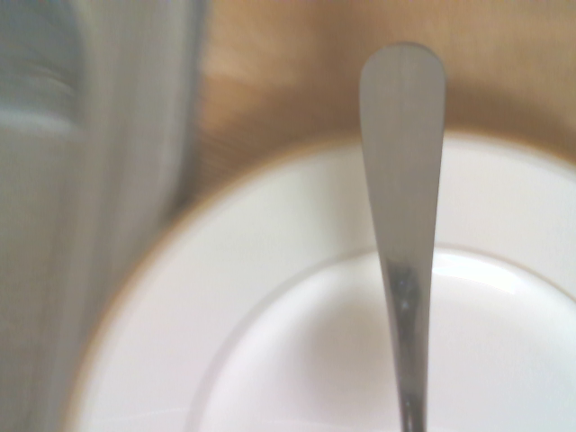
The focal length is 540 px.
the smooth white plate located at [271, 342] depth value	18 centimeters
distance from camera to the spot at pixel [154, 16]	19 centimeters
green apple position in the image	not in view
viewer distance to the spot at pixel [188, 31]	19 centimeters
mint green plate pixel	mint green plate not found
